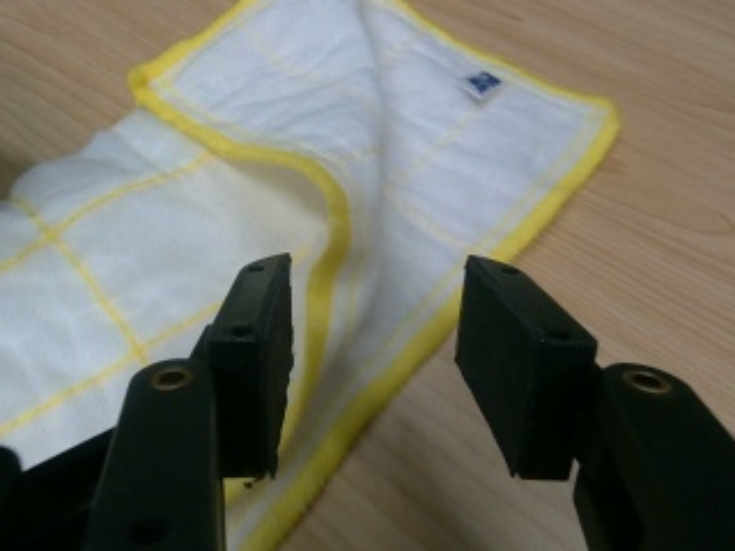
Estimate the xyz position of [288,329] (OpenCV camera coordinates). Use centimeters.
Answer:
(-1.5, 1.0, 9.2)

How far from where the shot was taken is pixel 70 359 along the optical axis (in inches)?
5.33

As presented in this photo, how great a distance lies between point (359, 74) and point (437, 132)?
1.48 inches

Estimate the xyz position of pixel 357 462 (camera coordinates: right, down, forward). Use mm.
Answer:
(-3, 48, 129)

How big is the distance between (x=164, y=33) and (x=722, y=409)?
0.249m

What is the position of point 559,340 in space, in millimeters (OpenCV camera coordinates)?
(27, 9, 74)

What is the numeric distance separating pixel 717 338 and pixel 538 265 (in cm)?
5.5

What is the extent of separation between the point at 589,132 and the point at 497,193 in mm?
52

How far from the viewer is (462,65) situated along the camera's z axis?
214 millimetres

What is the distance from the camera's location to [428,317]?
151 millimetres

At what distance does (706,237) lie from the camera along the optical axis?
177 millimetres

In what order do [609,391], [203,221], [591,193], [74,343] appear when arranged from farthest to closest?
1. [591,193]
2. [203,221]
3. [74,343]
4. [609,391]

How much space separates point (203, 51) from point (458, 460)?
0.525 feet

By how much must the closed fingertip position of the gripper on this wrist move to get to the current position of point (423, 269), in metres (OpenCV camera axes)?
(0.018, -0.008, 0.046)

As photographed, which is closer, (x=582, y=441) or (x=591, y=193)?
(x=582, y=441)

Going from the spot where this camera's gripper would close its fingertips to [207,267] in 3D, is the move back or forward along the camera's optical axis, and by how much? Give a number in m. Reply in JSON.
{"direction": "forward", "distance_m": 0.040}

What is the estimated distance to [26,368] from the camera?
13.2cm

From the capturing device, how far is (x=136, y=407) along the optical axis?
2.37 inches

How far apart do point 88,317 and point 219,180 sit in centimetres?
5.9

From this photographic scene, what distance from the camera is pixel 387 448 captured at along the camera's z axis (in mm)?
132

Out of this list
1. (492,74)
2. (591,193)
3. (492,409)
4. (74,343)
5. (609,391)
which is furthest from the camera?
(492,74)

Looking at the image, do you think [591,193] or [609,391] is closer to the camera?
[609,391]

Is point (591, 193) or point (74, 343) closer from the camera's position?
point (74, 343)

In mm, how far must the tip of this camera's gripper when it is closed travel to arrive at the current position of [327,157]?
47

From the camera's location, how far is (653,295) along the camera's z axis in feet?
0.537

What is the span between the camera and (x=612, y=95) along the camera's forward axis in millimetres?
214

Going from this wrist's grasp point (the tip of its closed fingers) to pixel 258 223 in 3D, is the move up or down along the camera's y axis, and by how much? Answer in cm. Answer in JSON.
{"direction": "up", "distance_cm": 2.3}
